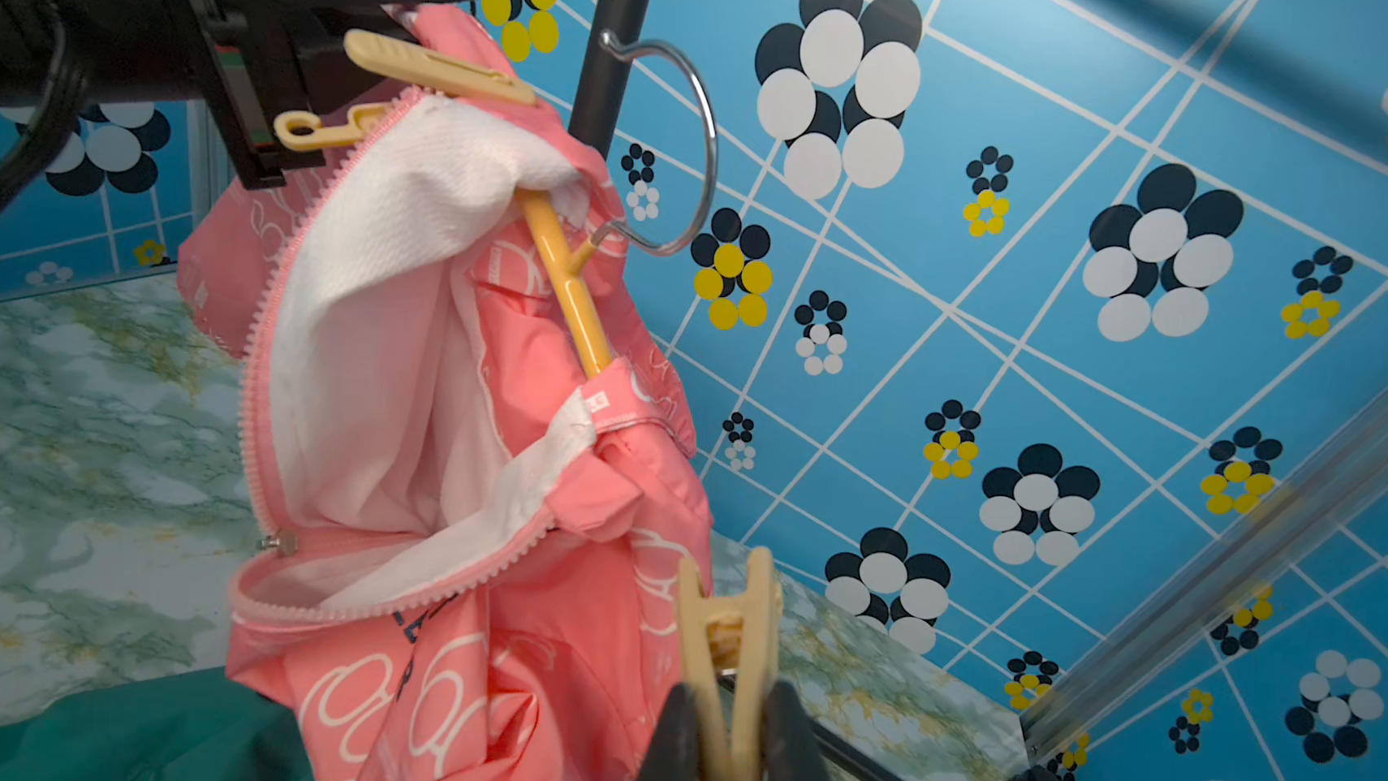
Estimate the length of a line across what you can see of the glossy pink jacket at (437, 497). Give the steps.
True span ≈ 15.6 cm
Edge pixels: (256, 520), (691, 466)
Span in the image = √((691 - 256)² + (520 - 466)²) = 438 px
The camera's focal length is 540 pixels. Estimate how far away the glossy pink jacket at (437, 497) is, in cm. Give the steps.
Distance from the camera = focal length · true span / span in the image = 540 · 15.6 / 438 = 19.2 cm
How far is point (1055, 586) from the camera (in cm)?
61.3
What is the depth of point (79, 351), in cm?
49.9
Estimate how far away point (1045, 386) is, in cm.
54.1
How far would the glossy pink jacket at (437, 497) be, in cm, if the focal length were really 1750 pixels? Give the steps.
Distance from the camera = focal length · true span / span in the image = 1750 · 15.6 / 438 = 62.3 cm
